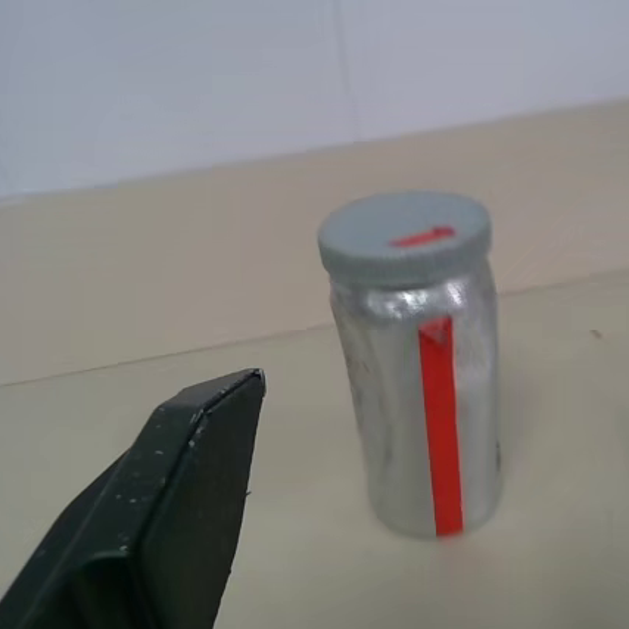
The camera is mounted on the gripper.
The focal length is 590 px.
The longest side of the jar is approximately 11.5 cm.
Width-wise, the jar comes in at 4.7 cm.
Looking through the camera, the jar is about 17.7 cm away.
